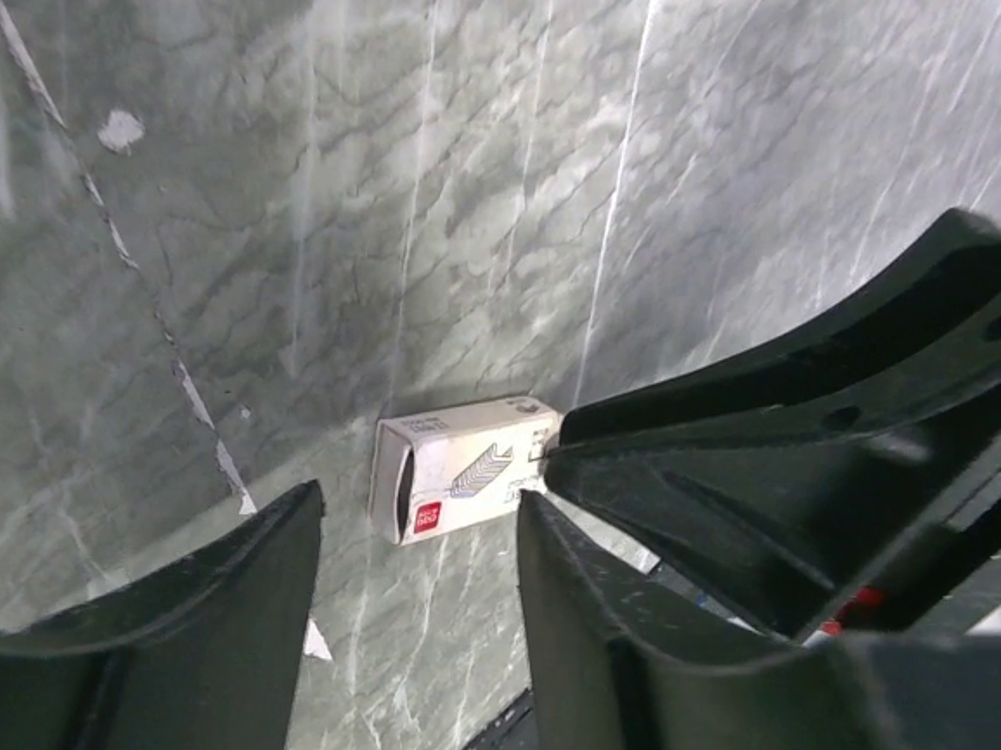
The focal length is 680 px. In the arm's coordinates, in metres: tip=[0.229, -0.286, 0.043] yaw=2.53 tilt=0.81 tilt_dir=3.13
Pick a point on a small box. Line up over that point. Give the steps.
Small box: at (452, 468)
Where the gripper would land: (336, 445)
Offset right in the image ≈ 0.025 m
Offset up in the image ≈ -0.008 m
Image right, in the arm's axes = (cos(yaw), sin(yaw)) = (cos(2.53), sin(2.53)) = (-0.819, 0.574)
Image up, in the arm's axes = (-sin(yaw), cos(yaw)) = (-0.574, -0.819)
Move = offset right · image right + offset up · image up = 0.025 · (-0.819, 0.574) + (-0.008) · (-0.574, -0.819) = (-0.016, 0.021) m
New position = tip + move = (0.229, -0.286) + (-0.016, 0.021) = (0.213, -0.265) m
Distance to move = √((-0.016)² + 0.021²) = 0.026 m
Lined up before moving (within 0.02 m)? 0.026 ≥ 0.02, so no
